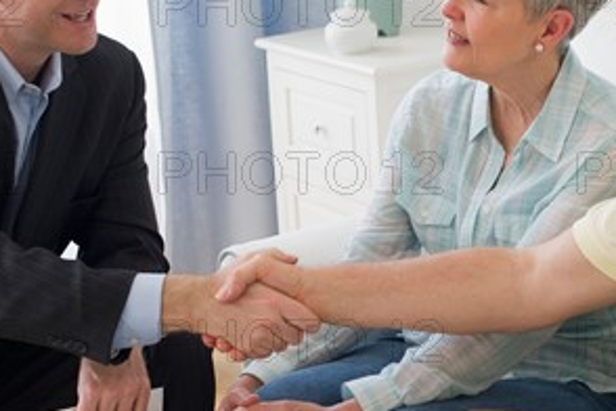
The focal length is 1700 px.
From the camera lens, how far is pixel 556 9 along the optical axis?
2.43 m

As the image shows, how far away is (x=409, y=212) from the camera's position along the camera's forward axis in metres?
2.58

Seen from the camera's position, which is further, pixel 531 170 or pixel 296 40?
pixel 296 40

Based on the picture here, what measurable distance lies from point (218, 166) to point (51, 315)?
168 centimetres

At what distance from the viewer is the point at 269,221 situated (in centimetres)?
418

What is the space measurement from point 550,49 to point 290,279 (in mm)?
500

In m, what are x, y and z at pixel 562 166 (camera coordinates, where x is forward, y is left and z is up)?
(2.40, -0.36, 0.05)

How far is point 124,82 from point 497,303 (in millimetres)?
815

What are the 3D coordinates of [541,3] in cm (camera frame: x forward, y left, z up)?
(242, -33, 29)

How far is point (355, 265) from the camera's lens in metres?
2.47

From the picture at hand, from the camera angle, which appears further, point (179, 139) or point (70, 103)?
point (179, 139)

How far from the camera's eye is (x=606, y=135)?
2.38 m

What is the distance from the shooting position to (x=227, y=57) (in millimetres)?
3986

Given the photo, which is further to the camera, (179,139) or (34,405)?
(179,139)

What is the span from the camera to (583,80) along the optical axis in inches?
96.5

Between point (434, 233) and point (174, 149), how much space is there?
1.54m

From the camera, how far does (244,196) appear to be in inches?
162

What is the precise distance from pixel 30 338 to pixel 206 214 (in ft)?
5.55

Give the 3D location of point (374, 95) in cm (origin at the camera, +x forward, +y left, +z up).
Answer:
(349, -14, 23)

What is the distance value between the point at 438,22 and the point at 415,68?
450 mm

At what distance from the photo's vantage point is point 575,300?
7.32ft
